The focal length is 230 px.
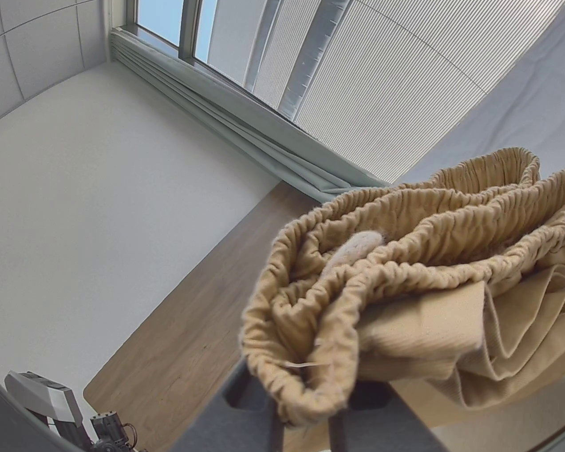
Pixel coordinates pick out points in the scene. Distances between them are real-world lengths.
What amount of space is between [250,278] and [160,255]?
17.11 inches

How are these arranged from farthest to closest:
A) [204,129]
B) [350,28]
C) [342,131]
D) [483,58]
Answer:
1. [204,129]
2. [342,131]
3. [350,28]
4. [483,58]

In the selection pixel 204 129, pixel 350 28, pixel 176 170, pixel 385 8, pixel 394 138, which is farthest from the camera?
pixel 204 129

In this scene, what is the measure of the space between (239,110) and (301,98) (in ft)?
1.167

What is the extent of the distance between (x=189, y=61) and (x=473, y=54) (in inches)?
66.66

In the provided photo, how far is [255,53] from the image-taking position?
3.468ft

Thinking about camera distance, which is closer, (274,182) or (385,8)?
(385,8)

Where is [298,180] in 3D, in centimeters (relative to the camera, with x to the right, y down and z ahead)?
(8.6, -24.7, 123.6)

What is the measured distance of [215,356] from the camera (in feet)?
2.806

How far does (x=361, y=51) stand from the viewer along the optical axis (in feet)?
2.542

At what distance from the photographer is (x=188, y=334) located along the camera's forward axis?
87.2 cm

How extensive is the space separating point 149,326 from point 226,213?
0.647 metres

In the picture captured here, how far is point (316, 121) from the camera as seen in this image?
1.109 m

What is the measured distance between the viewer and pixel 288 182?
1.266m

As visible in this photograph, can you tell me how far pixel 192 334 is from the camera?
0.877 metres

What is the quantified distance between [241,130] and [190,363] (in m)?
1.167

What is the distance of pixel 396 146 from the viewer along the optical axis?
3.143 ft

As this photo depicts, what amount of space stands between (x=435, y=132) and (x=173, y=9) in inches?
76.34

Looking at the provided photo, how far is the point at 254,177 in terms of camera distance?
1.363 metres

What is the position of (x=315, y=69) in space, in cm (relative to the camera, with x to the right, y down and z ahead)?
(14.5, -74.0, 93.4)

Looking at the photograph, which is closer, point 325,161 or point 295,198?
point 325,161

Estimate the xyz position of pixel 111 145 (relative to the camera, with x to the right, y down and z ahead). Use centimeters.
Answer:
(-106.5, -46.0, 118.8)

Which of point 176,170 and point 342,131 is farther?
point 176,170
